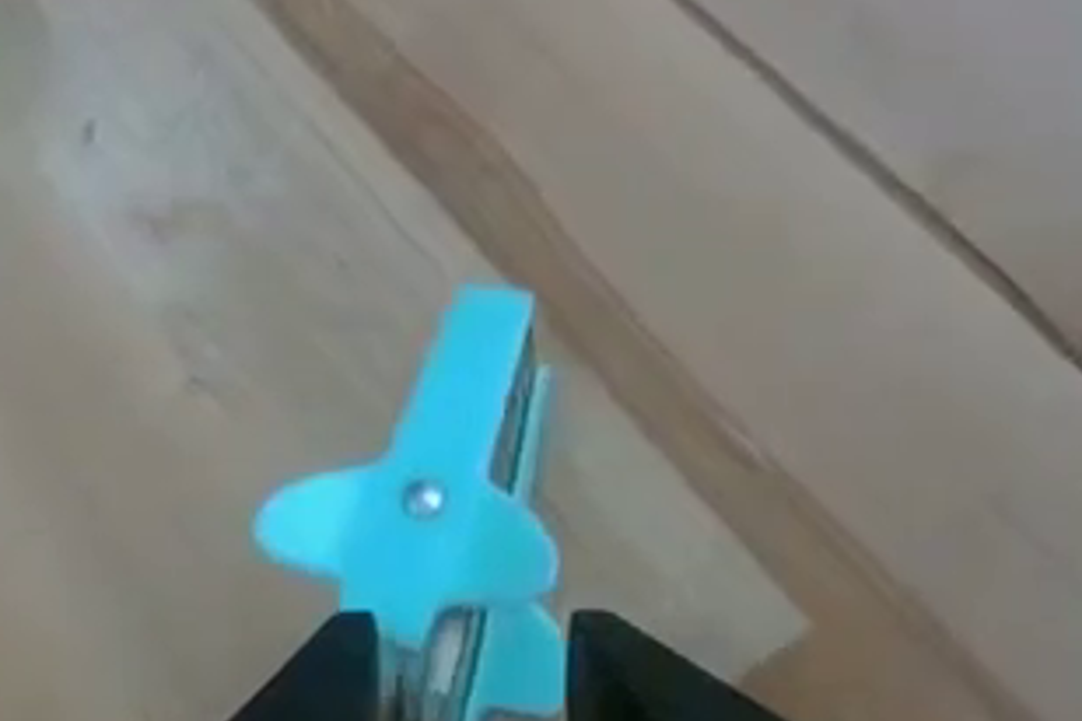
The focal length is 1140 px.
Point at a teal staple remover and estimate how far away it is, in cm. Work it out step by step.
Location: (442, 544)
Edge pixels: (253, 527), (536, 512)
Size in pixels = √((536 - 253)² + (527 - 512)²) = 283 px
Actual size ≈ 3.7 cm
Depth = focal length · actual size / size in pixels = 1140 · 3.7 / 283 = 14.9 cm
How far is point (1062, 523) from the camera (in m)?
0.131
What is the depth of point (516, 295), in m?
0.147
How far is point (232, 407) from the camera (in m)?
0.167
